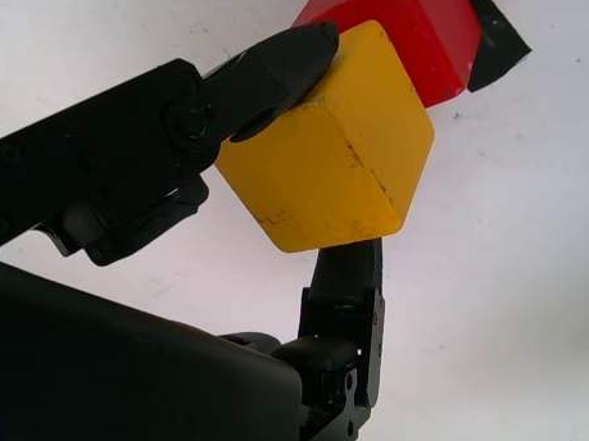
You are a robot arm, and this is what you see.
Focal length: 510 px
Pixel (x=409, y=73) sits 174 millimeters from the camera.
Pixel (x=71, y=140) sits 76 millimeters from the camera.
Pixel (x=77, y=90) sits 318 millimeters from the camera.
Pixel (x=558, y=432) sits 413 millimeters from the camera.
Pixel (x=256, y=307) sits 451 millimeters from the camera.
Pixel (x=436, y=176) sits 281 millimeters from the camera.
